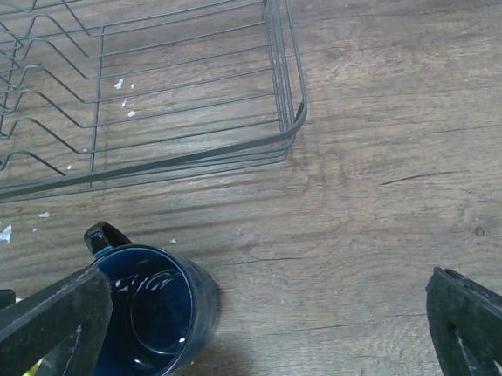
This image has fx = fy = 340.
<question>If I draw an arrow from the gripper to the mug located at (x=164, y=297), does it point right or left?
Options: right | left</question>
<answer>left</answer>
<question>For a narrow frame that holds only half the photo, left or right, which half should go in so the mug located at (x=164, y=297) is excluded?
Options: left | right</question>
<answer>right</answer>
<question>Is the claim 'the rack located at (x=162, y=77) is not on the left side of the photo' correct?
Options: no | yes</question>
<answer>no</answer>
